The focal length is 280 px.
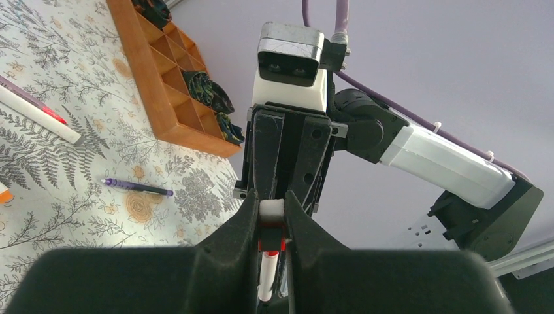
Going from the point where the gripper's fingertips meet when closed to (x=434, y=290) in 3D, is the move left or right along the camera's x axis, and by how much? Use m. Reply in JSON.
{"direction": "right", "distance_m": 0.020}

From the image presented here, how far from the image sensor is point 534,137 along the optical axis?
685 millimetres

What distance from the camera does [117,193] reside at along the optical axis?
342 millimetres

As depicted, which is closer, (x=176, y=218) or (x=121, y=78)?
(x=176, y=218)

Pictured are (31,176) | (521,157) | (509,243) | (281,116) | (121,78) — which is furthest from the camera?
(521,157)

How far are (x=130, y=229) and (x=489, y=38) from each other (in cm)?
85.4

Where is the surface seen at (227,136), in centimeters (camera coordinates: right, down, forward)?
(-11.6, -5.4, 64.3)

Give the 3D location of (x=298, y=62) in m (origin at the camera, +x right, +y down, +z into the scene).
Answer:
(0.013, -0.064, 0.185)

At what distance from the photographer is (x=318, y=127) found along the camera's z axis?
0.666ft

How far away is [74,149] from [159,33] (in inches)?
14.93

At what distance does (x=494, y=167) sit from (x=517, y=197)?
43 mm

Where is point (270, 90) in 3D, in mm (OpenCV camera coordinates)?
(-6, -53, 214)

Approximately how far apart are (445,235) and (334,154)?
0.397m

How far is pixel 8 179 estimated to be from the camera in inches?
9.47

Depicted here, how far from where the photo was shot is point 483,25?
0.671 meters

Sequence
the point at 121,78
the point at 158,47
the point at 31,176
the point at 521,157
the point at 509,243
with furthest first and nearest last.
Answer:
the point at 521,157 → the point at 158,47 → the point at 121,78 → the point at 509,243 → the point at 31,176

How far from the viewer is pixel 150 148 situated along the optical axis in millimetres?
446

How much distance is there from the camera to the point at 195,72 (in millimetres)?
602

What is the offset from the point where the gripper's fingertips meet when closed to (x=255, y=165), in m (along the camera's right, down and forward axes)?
(-0.015, -0.015, 0.060)

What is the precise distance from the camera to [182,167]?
0.508 m

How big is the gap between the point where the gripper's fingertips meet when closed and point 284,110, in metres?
0.082

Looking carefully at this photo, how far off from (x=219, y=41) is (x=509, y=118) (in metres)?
0.776

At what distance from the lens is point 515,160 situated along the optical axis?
699 mm

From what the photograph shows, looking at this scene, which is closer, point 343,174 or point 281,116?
point 281,116

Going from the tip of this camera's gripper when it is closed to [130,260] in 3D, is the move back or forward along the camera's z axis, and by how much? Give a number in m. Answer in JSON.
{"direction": "back", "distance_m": 0.116}

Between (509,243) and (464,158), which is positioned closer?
(464,158)

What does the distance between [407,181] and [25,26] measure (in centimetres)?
79.4
